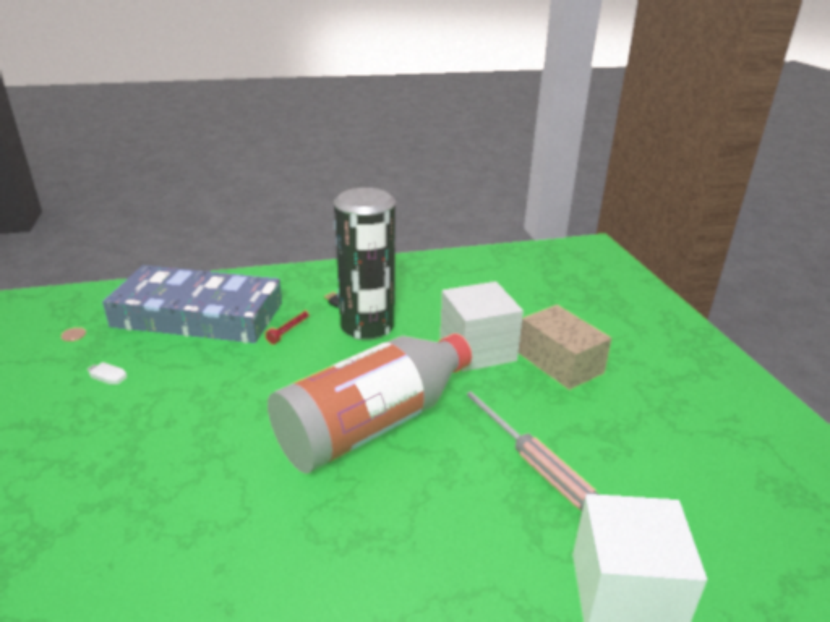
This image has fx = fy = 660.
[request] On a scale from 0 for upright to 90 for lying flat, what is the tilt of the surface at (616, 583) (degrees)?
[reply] 0
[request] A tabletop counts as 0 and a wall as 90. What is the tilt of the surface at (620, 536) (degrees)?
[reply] 0
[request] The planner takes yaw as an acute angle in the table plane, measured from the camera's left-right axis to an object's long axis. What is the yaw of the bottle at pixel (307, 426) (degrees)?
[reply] 40
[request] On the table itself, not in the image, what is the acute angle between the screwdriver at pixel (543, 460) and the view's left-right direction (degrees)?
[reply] 57
